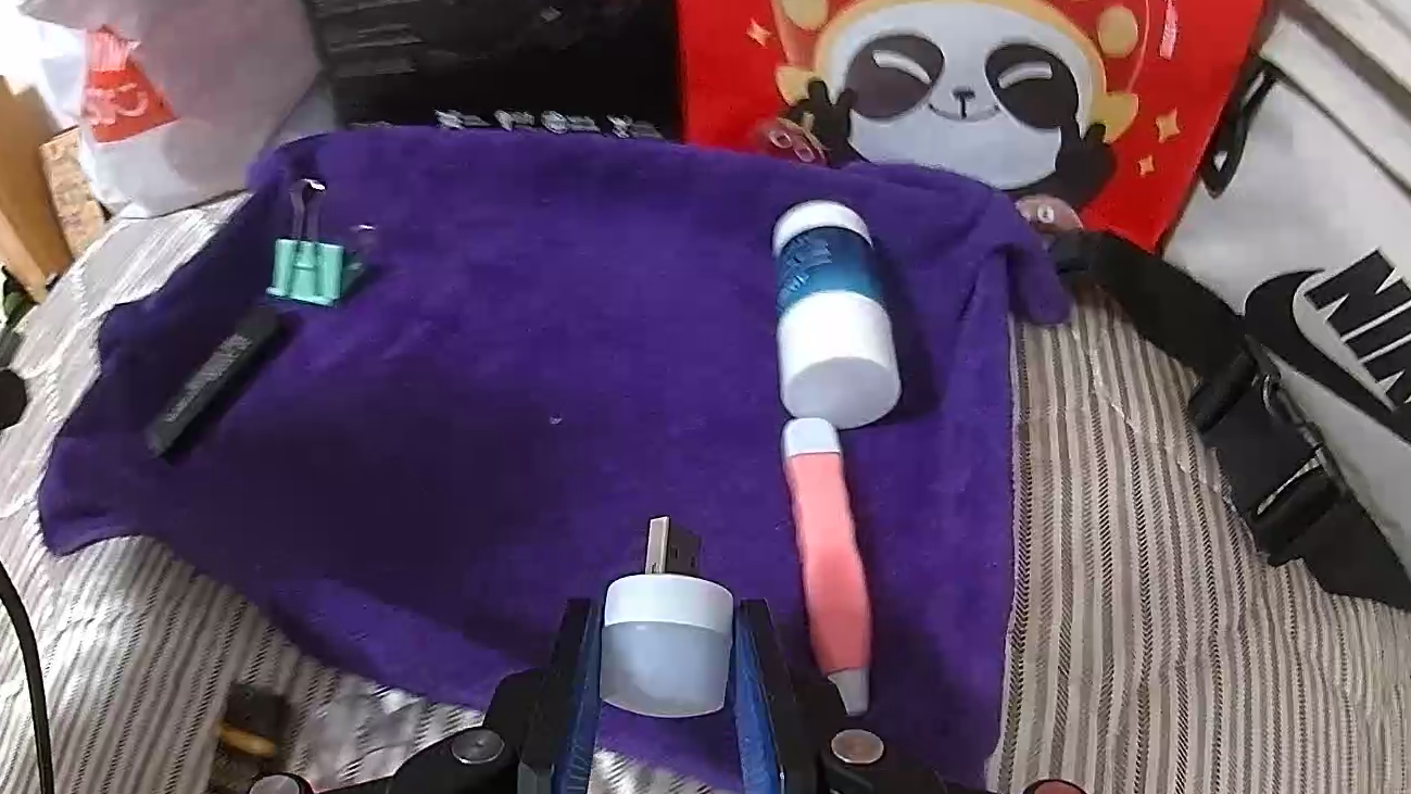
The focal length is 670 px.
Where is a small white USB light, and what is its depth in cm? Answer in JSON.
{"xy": [666, 652], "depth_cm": 10.7}
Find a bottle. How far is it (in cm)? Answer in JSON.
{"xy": [834, 314], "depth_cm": 19.1}
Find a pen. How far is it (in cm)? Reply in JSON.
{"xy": [831, 554], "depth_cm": 17.4}
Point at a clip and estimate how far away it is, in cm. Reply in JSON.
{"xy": [313, 271], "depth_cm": 25.3}
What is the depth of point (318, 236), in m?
0.283
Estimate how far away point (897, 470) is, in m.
0.200
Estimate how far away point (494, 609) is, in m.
0.182
